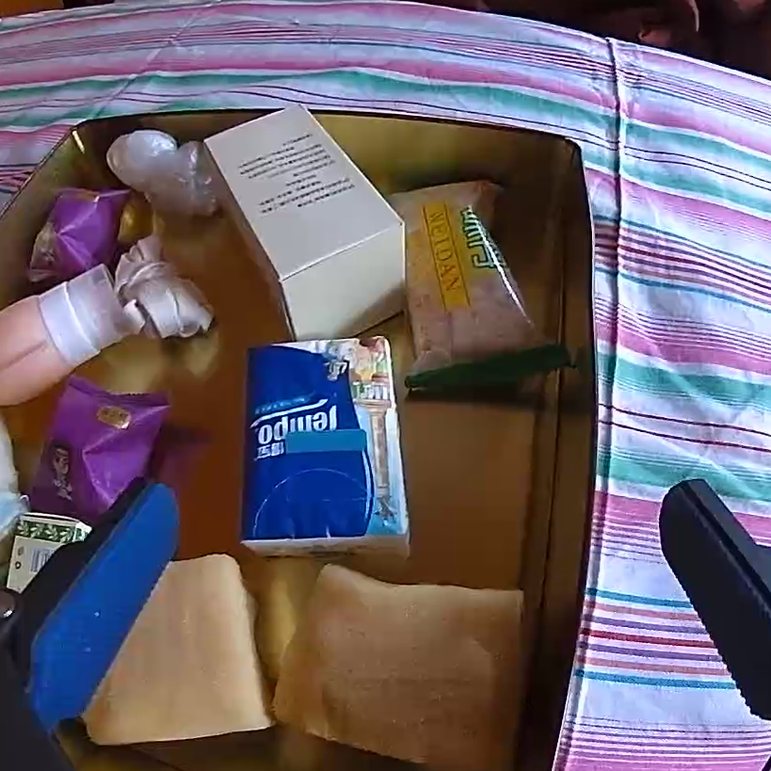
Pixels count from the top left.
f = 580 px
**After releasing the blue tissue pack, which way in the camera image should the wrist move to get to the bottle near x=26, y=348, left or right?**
Left.

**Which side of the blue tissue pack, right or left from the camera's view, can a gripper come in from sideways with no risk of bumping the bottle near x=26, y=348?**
Right.

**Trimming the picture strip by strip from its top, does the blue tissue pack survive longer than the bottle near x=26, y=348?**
Yes.

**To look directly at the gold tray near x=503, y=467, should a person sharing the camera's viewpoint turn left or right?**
Right.

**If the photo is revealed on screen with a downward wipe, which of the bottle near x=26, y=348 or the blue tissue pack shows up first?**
The bottle.

